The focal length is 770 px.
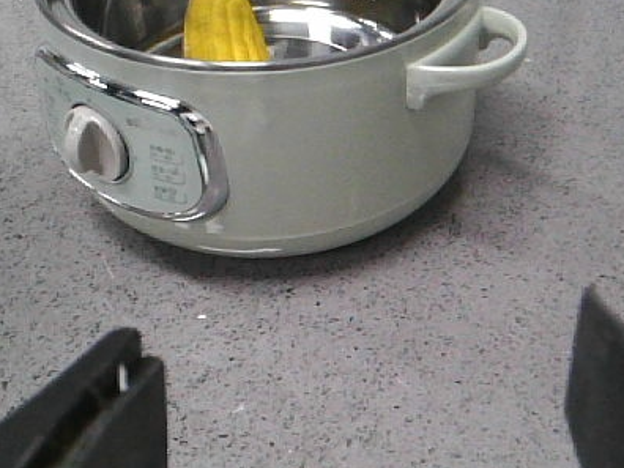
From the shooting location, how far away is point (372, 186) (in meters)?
0.388

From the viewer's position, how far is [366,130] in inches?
14.29

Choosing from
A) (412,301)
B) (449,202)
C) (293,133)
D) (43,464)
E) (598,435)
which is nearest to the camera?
(43,464)

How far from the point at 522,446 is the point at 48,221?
290mm

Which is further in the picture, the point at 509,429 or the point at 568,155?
the point at 568,155

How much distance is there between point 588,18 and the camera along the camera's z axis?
2.033 ft

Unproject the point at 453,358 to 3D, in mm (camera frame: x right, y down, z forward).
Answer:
(69, 60, 383)

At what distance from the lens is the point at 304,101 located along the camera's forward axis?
1.124 feet

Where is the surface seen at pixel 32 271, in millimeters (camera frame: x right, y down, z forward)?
(-152, 20, 435)

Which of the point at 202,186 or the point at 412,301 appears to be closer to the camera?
the point at 202,186

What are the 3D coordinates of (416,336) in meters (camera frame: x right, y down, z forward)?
(0.053, 0.051, 0.393)

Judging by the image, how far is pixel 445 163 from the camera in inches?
16.48

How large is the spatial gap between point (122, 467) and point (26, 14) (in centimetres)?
62.2

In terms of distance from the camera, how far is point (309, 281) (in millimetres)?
422

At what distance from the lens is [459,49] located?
0.369 meters

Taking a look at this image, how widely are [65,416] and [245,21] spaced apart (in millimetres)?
389

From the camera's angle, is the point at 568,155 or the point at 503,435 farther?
the point at 568,155

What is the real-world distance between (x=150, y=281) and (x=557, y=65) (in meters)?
0.343

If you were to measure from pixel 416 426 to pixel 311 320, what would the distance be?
3.07 inches

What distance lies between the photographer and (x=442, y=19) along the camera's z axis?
0.356 metres

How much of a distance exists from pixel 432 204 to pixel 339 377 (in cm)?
13.5

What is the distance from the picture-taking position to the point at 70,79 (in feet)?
1.199

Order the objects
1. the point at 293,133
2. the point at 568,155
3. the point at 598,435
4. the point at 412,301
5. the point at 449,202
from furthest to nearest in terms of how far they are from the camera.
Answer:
the point at 568,155, the point at 449,202, the point at 412,301, the point at 293,133, the point at 598,435
